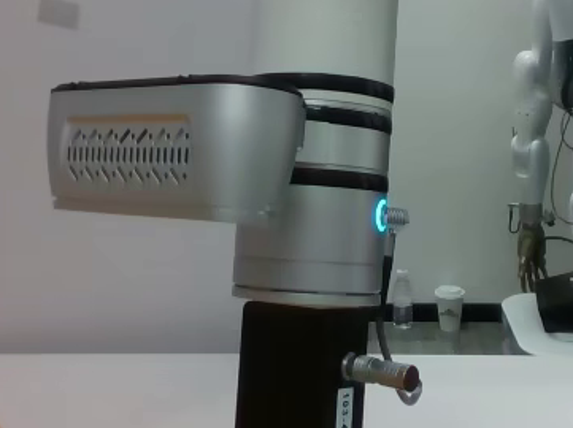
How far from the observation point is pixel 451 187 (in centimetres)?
281.4

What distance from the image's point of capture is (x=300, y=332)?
1.175 feet

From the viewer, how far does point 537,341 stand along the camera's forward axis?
7.028 feet

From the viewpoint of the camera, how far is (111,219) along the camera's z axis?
30.64 inches

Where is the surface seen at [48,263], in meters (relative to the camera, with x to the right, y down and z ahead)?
(-0.190, 0.040, 0.790)

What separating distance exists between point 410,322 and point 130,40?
2401mm

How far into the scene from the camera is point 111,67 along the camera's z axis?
746mm

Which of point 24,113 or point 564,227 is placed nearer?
point 24,113

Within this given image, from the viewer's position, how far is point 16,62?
75.0 cm

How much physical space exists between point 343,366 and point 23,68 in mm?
479

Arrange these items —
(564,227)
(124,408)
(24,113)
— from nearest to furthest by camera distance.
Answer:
(124,408) → (24,113) → (564,227)

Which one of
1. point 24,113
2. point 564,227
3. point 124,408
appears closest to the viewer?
point 124,408

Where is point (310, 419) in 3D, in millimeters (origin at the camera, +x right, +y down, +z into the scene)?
(9, 75, 359)

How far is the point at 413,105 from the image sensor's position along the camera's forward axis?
2.753 meters

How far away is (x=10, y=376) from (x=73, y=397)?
0.069 metres

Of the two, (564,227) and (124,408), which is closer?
(124,408)

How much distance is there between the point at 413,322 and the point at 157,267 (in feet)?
7.658

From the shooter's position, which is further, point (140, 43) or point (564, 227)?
point (564, 227)

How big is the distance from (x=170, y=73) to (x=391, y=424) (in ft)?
1.024

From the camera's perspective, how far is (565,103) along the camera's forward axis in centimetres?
200.9

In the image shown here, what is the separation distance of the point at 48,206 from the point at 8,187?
0.034m

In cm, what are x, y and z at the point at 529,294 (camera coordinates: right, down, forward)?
(60.0, 19.9, 237.8)

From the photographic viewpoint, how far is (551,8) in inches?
78.13
